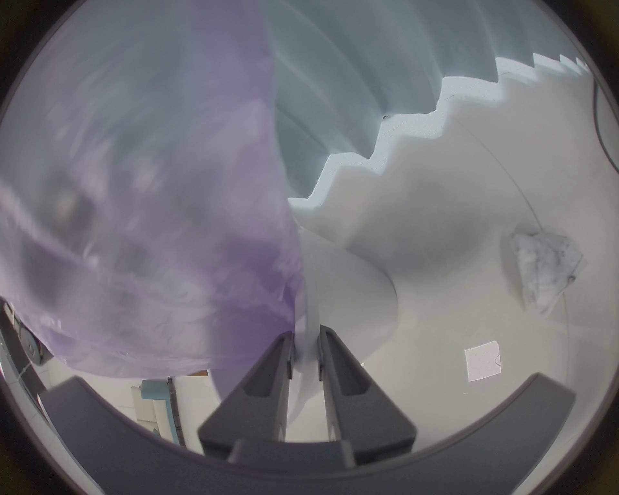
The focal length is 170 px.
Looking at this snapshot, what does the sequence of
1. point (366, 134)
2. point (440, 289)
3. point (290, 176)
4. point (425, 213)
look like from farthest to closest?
point (290, 176)
point (366, 134)
point (425, 213)
point (440, 289)

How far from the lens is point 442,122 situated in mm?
244

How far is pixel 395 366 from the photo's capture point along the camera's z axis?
0.722 feet

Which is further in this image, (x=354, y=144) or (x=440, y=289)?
(x=354, y=144)

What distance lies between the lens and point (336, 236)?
385 millimetres

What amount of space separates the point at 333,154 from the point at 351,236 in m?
0.245

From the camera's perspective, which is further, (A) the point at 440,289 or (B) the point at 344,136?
(B) the point at 344,136

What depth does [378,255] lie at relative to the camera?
11.83 inches

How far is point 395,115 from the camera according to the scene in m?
0.307

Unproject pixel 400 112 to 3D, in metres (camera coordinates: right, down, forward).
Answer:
(0.204, -0.300, 0.273)

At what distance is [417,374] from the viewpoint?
19.0 cm

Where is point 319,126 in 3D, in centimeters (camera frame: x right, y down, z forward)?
(2.3, -25.3, 29.7)

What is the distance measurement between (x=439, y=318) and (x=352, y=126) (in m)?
0.360

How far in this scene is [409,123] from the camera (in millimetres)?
296

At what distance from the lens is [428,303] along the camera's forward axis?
21.9 centimetres

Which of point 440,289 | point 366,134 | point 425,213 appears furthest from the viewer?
point 366,134

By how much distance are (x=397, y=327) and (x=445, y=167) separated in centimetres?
30.2

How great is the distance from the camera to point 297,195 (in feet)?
1.406

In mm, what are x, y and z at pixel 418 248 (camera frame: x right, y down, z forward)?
(185, -1, 251)

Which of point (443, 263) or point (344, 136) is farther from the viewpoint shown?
point (344, 136)

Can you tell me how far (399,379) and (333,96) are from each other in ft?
1.574

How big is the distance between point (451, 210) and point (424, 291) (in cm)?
14.2

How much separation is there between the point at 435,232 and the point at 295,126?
0.368 m
